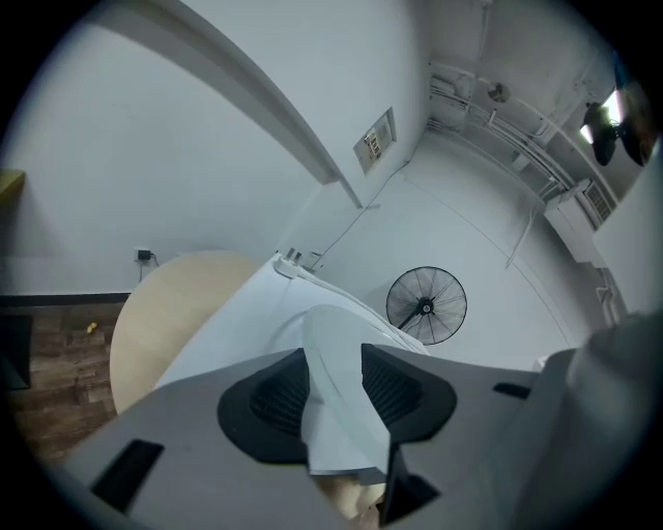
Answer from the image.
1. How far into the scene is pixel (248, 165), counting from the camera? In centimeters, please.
74.9 cm.
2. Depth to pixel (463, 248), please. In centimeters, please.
144.9 cm.
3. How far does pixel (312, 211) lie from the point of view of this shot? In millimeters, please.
1371 mm.
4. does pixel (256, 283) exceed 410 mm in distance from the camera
Nope.
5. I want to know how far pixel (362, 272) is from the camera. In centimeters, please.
186.6 cm.
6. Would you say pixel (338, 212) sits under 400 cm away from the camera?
Yep.
